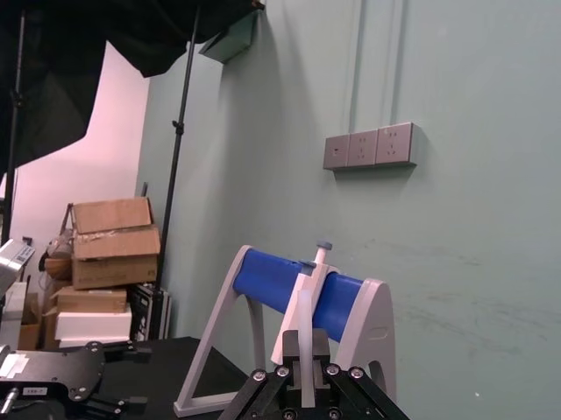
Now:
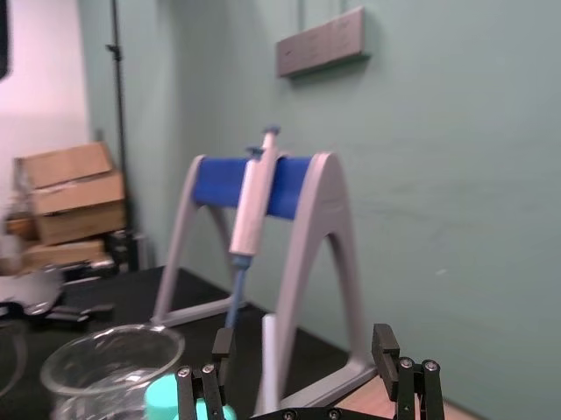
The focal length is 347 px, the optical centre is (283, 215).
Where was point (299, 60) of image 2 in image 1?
[346, 158]
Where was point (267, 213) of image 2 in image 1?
[311, 326]
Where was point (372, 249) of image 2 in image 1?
[402, 354]
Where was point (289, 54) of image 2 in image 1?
[337, 151]
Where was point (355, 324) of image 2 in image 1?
out of view
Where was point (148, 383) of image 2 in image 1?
out of view
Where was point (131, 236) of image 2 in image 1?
[158, 293]
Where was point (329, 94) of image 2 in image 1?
[372, 193]
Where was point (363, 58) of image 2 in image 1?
[408, 165]
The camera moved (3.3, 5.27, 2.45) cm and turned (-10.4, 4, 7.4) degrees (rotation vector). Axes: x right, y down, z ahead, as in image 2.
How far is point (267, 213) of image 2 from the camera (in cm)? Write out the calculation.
Same point in image 1: (311, 326)
Lens distortion: small
Without the rotation = (311, 326) rotated by (10.4, -4, -7.4) degrees = (296, 257)
Parallax in y = 257 − 213 = 44 px
Pixels from centre = 257 − 215 = 42 px
Depth = (focal length × move down − pixels from centre × move ahead) / parallax = (347 × 5.27 − 42 × 2.45) / 44 = (1828.69 − 102.9) / 44 = 1725.79 / 44 = 39.2 cm
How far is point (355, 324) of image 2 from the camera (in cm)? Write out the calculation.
Same point in image 1: out of view, so can't triangulate
Depth by eye ≈ 40.4 cm
